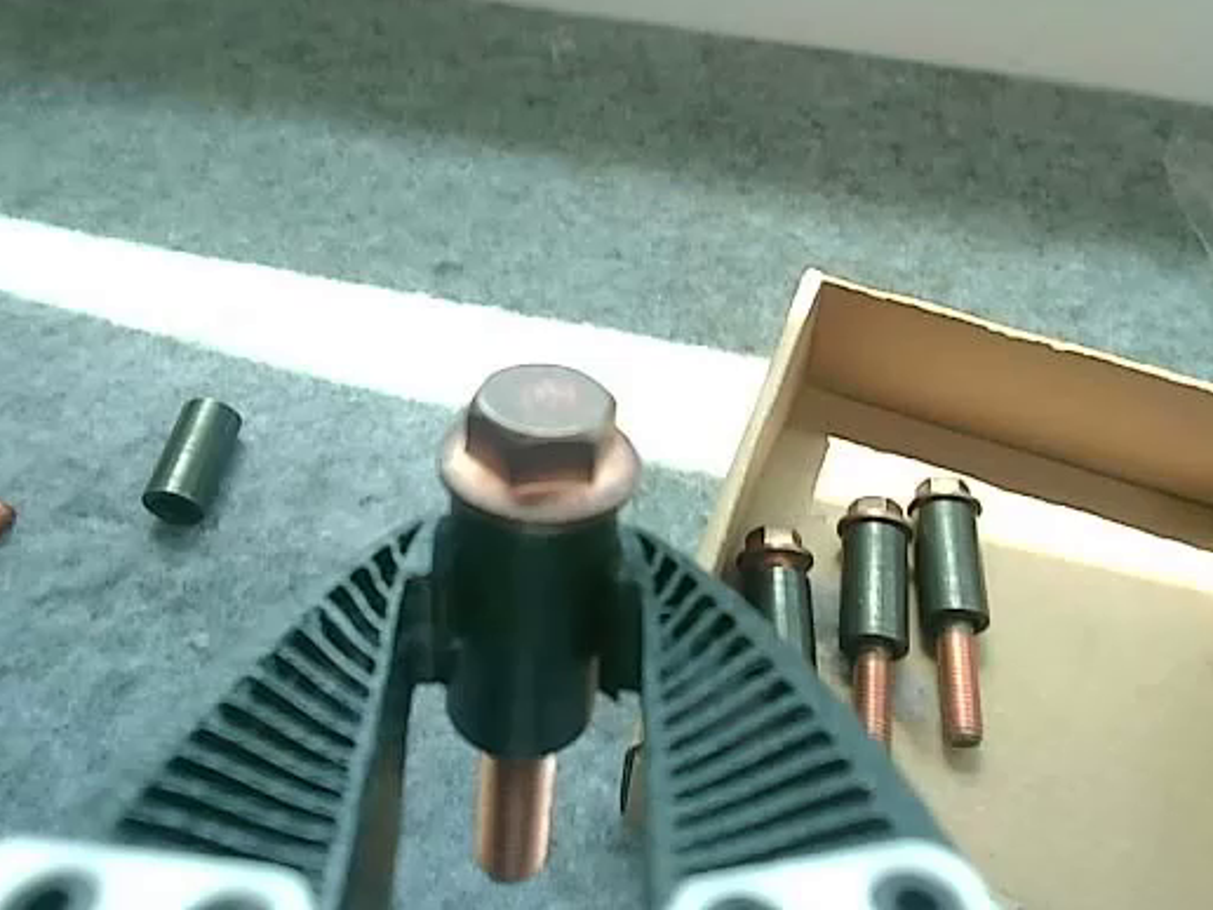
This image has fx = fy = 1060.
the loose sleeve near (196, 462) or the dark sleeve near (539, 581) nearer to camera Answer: It's the dark sleeve.
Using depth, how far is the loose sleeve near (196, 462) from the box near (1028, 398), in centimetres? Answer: Approximately 24.4 cm.
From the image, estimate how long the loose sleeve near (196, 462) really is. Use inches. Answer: Looks like 1.5 in.
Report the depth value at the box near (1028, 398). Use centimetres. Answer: 31.5 cm, roughly.
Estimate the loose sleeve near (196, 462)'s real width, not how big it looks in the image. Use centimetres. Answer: 1.8 cm
